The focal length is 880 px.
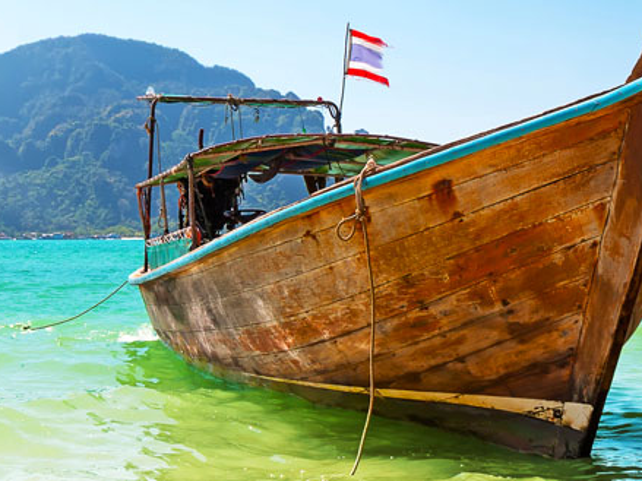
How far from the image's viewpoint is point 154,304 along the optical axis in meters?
8.27

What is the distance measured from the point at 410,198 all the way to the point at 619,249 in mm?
1000

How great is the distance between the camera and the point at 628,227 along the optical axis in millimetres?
4374

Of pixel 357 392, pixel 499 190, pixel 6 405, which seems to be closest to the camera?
pixel 499 190

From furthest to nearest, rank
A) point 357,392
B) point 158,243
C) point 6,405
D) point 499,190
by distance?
point 158,243, point 6,405, point 357,392, point 499,190

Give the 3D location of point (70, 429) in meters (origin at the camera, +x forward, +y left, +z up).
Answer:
(5.99, 1.75, -1.33)

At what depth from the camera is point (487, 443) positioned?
17.3 feet

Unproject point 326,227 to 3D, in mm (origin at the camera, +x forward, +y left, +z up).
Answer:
(4838, -25, 71)

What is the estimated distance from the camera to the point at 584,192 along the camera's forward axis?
4.39 m

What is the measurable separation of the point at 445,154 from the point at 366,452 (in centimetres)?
192

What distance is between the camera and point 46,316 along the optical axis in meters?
16.2

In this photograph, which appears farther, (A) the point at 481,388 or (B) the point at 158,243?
(B) the point at 158,243

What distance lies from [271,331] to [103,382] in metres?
3.26

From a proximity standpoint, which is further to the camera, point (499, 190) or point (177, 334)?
point (177, 334)

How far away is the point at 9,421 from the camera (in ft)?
19.8

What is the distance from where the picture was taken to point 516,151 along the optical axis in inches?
171

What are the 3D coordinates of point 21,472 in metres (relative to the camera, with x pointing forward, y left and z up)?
(4.79, 1.69, -1.32)

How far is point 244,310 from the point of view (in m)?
5.74

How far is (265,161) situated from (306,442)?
270cm

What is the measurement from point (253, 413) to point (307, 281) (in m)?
1.68

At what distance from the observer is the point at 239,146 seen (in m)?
6.81

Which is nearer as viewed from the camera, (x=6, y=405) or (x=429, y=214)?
(x=429, y=214)

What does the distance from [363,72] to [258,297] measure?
285cm
